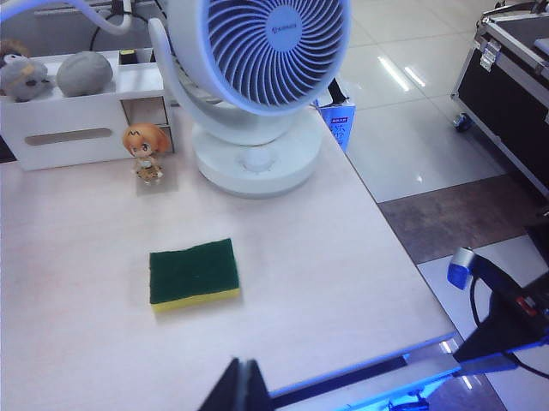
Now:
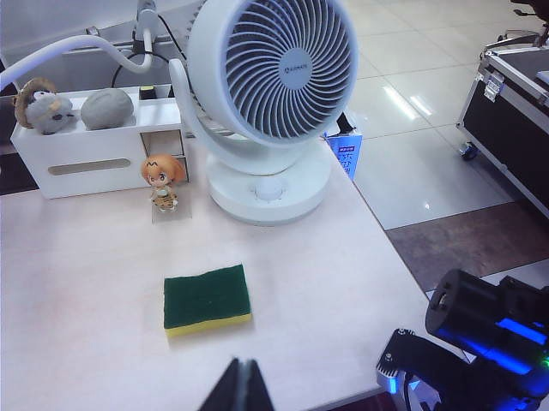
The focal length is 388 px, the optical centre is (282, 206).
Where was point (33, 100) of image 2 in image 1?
[4, 64]
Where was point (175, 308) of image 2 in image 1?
[161, 283]
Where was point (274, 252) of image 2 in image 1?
[264, 225]
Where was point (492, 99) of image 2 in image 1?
[488, 69]
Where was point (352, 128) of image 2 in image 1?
[345, 98]
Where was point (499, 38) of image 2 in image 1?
[497, 5]
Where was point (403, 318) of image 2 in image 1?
[395, 291]
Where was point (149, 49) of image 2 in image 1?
[128, 9]
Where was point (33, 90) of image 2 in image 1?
[2, 53]
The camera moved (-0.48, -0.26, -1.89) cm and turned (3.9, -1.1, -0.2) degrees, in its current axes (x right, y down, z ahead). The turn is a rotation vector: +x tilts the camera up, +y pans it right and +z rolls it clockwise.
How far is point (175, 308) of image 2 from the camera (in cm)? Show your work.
Match in image 1: (161, 283)
Lens distortion: small
With the camera's turn undone = (161, 283) rotated by (-3.9, 1.1, 0.2) degrees = (167, 310)
Parallax in x = 167 - 175 = -8 px, too small to triangulate
Depth by eye: about 47.1 cm
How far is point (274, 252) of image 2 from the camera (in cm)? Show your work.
Match in image 1: (264, 225)
Lens distortion: small
With the camera's turn undone = (264, 225) rotated by (-3.9, 1.1, 0.2) degrees = (271, 252)
Parallax in x = 271 - 274 = -3 px, too small to triangulate
Depth by eye: about 57.3 cm
